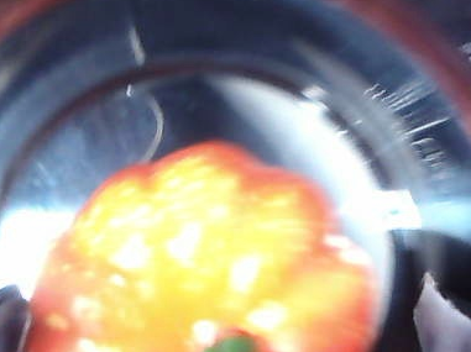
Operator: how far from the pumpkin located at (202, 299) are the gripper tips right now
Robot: 3 cm
